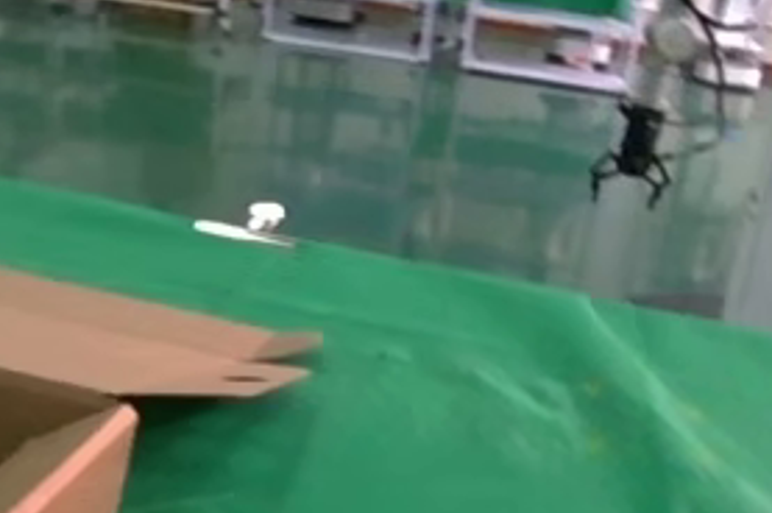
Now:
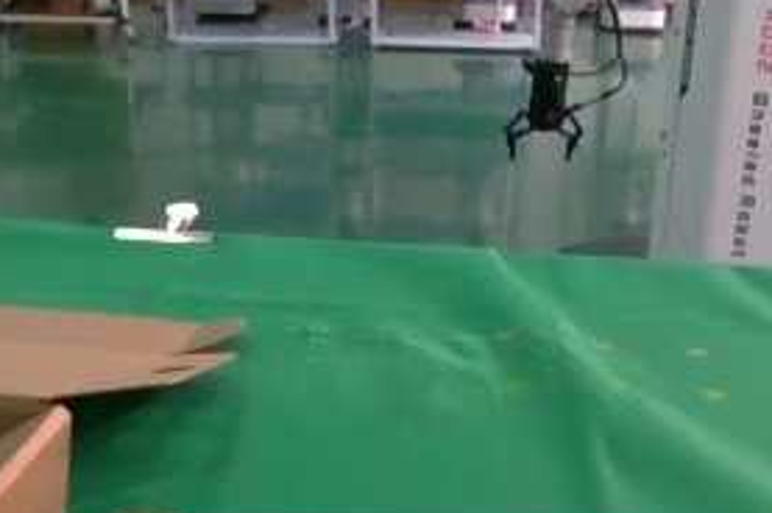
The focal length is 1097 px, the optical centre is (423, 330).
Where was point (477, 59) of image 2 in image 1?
[564, 95]
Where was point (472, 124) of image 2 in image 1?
[551, 158]
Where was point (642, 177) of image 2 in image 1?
[713, 233]
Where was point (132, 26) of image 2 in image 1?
[228, 19]
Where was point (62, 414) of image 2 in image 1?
[129, 413]
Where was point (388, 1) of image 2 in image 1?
[484, 26]
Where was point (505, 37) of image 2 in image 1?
[595, 76]
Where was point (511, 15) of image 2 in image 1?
[604, 55]
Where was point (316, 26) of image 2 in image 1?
[409, 42]
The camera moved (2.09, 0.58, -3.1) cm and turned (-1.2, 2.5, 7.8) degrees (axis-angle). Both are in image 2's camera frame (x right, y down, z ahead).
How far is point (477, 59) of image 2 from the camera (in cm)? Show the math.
Match in image 1: (564, 95)
Lens distortion: small
With the camera's turn undone = (564, 95) rotated by (1.2, -2.5, -7.8) degrees = (482, 58)
Shift in x = 482 − 477 = 5 px, too small to triangulate
Estimated depth ≈ 509.0 cm
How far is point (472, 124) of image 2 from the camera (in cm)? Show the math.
Match in image 1: (551, 158)
Lens distortion: small
With the camera's turn undone = (551, 158) rotated by (1.2, -2.5, -7.8) degrees = (477, 123)
Shift in x = 477 − 472 = 5 px, too small to triangulate
Estimated depth ≈ 414.2 cm
